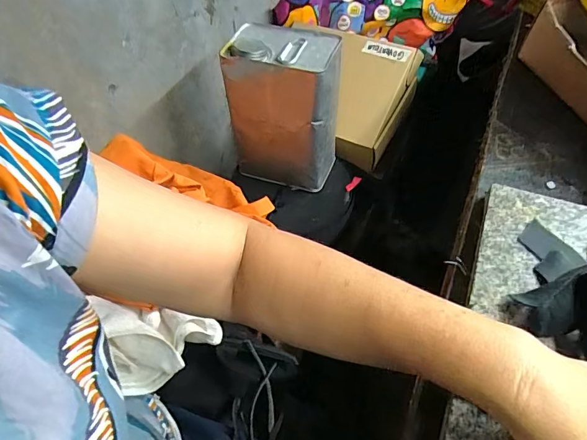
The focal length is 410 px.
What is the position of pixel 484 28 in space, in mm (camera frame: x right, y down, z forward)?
(489, -490, 1051)

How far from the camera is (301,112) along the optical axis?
583mm

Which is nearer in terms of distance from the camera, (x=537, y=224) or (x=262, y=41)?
(x=537, y=224)

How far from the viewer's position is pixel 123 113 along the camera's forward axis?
0.602m

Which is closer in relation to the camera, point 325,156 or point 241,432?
point 241,432

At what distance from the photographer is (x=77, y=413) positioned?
8.58 inches

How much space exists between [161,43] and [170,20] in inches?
1.45

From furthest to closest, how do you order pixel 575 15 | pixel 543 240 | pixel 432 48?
1. pixel 432 48
2. pixel 575 15
3. pixel 543 240

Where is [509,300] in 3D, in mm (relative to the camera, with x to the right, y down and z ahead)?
(169, 63, 322)

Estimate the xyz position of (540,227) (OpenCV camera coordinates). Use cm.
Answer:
(22.3, 0.7, 37.2)

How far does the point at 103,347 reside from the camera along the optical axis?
278 millimetres

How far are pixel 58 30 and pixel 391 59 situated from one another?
545 millimetres

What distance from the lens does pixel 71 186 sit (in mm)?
218

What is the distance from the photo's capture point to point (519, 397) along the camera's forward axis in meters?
0.213

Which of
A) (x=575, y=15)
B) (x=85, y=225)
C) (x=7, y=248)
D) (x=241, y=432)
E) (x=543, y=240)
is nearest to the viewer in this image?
(x=7, y=248)

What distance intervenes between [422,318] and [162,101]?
56.5 centimetres

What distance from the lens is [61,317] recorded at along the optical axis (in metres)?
0.237

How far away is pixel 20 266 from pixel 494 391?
252mm

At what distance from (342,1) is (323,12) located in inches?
1.84

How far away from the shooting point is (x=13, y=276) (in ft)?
0.662

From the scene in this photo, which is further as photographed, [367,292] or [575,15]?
[575,15]

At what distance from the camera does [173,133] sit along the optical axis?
70.8 cm

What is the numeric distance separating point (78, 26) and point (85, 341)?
15.77 inches
